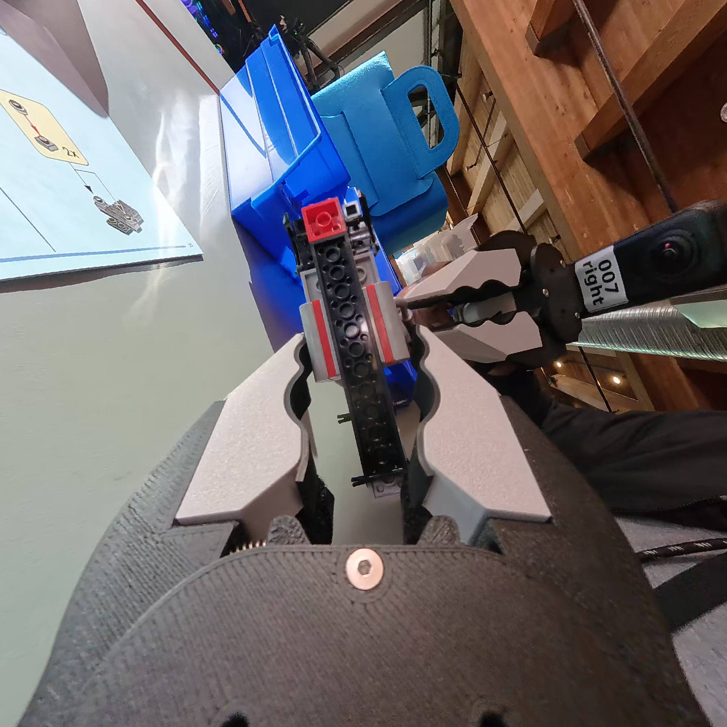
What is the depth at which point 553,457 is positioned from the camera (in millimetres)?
74

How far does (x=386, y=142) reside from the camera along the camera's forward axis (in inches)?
23.52

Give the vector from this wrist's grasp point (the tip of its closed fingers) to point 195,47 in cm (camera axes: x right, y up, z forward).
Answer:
(-21.8, 39.4, 24.4)

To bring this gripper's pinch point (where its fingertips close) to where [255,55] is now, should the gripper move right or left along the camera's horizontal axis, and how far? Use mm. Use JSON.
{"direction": "left", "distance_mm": 132}

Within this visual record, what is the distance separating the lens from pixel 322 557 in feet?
0.170

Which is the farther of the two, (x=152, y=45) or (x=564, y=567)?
(x=152, y=45)

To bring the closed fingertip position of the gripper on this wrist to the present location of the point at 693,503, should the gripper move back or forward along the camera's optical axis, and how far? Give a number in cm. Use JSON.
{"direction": "forward", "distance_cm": 7.2}

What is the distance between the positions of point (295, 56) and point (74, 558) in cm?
417.2

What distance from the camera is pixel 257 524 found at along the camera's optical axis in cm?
6.5

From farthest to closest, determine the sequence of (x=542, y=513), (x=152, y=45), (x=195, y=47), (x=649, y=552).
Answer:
1. (x=195, y=47)
2. (x=152, y=45)
3. (x=649, y=552)
4. (x=542, y=513)

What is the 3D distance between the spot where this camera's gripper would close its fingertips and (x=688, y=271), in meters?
0.181

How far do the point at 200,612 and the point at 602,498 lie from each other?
0.339 meters

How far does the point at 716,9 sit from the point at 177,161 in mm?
3242

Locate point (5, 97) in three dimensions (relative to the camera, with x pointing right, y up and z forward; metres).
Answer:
(-0.143, 0.106, 0.122)

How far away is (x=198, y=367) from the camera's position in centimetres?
15.6

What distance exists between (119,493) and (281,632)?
0.088 meters

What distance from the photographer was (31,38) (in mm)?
148

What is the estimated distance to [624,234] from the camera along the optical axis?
3232 mm

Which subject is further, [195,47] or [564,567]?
[195,47]

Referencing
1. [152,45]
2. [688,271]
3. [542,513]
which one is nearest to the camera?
[542,513]

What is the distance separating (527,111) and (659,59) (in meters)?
1.353

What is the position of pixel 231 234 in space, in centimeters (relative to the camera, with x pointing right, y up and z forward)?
(-11.1, 10.9, 25.7)

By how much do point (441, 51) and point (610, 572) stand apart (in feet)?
22.154

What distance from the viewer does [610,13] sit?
2586 mm

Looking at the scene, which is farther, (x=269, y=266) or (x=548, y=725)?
(x=269, y=266)

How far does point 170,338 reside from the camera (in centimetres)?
14.8

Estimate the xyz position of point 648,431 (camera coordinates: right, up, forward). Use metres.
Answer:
(0.295, -0.071, 0.317)
